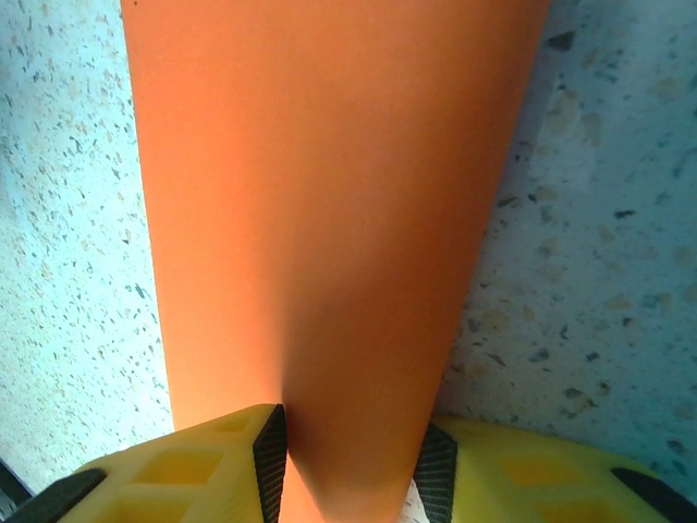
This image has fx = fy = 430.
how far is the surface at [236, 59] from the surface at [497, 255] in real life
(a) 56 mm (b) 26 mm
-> (a) 56 mm
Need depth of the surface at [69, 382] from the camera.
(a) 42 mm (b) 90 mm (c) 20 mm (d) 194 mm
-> (d) 194 mm
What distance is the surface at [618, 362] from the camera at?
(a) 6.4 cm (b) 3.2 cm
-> (a) 6.4 cm
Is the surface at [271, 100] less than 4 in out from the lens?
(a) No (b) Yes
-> (b) Yes
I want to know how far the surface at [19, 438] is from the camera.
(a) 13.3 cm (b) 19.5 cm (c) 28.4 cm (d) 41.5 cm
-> (c) 28.4 cm
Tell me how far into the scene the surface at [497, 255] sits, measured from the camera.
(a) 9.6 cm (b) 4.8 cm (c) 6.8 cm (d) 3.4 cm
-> (c) 6.8 cm
